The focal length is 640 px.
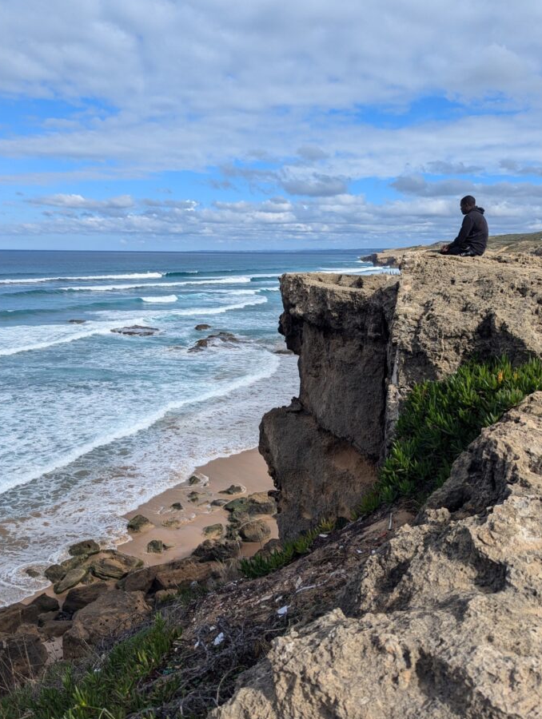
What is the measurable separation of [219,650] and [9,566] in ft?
28.1

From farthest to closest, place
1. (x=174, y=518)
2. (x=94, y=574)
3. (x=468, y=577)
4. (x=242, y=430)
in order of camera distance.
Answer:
(x=242, y=430) → (x=174, y=518) → (x=94, y=574) → (x=468, y=577)

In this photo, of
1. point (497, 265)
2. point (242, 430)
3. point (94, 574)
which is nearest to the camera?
point (497, 265)

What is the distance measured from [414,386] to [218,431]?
1216 cm

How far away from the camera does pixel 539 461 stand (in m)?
3.83

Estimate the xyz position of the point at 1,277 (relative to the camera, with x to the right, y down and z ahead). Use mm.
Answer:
(-32987, -10014, 77488)

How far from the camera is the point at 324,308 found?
8.68 m

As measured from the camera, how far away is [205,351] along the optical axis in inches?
1187

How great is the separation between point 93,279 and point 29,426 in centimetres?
6469

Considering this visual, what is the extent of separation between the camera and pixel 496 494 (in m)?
3.78

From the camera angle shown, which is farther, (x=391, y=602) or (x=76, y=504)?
(x=76, y=504)

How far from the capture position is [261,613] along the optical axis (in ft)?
14.2

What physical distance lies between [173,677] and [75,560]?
824 cm

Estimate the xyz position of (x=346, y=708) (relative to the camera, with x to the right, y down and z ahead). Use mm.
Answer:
(278, 1285, 2345)

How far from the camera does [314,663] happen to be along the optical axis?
8.19ft

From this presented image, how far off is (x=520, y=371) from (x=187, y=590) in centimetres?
437

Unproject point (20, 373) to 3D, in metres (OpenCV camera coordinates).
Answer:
(-9.58, 0.54, 24.22)

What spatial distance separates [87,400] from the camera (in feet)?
67.5

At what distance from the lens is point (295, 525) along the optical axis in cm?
877

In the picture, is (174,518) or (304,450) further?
(174,518)

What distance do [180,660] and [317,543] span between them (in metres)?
2.08

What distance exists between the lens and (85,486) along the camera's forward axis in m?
13.9
